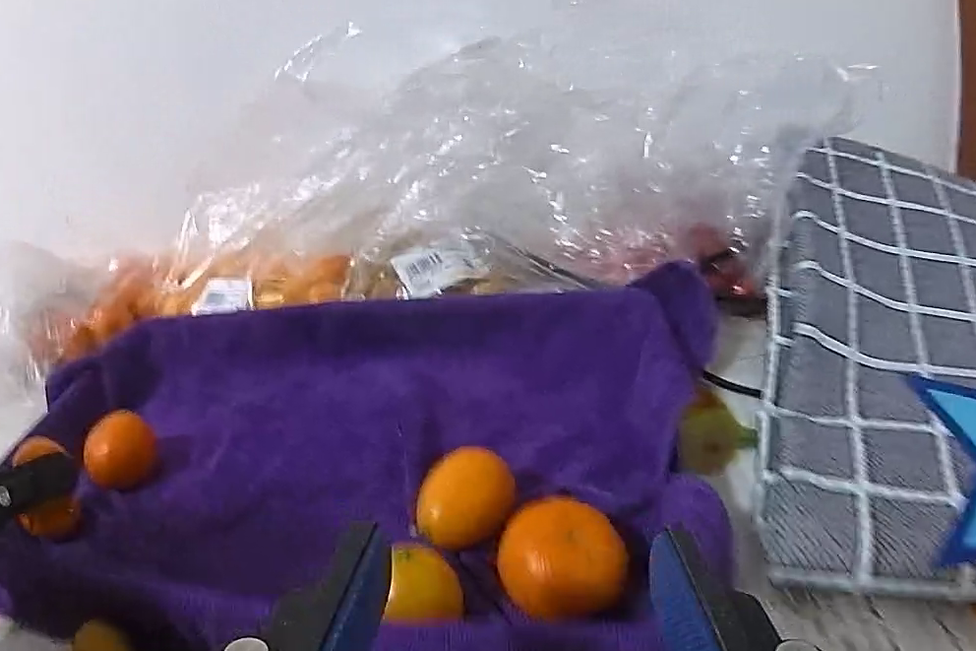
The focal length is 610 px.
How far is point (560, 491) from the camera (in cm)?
21.9
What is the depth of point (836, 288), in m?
0.270
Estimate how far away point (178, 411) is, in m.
0.318
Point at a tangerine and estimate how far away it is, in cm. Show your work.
Position in the image: (558, 557)
Edges: (497, 557), (627, 557)
Apparent size = 627 - 497 = 130 px
Actual size ≈ 4.0 cm
Depth = focal length · actual size / apparent size = 610 · 4.0 / 130 = 18.8 cm
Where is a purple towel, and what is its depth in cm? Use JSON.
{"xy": [296, 424], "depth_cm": 29.5}
